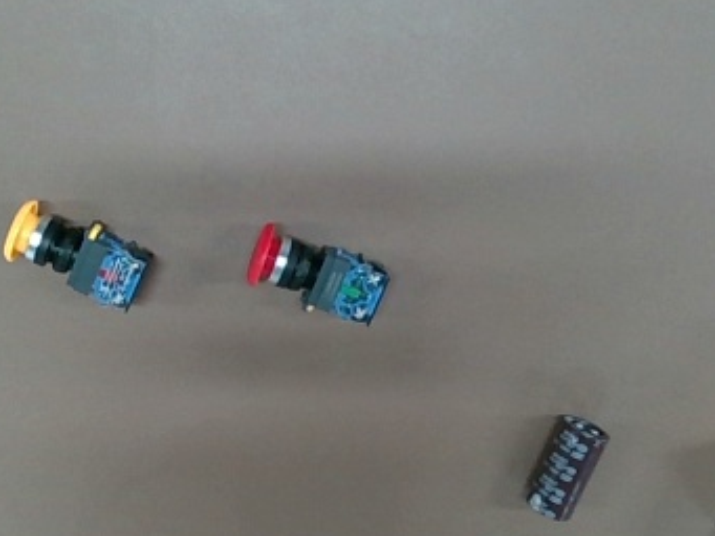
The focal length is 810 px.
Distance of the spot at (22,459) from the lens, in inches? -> About 20.2 inches from the camera.
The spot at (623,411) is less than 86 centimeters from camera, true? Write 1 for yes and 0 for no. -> 1
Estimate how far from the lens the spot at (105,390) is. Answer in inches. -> Looks like 19.9 inches.
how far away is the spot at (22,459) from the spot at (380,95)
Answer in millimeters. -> Straight line: 327 millimeters.
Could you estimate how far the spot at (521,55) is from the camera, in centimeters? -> Approximately 47.3 centimeters.
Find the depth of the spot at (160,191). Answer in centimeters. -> Somewhere near 47.7 centimeters.
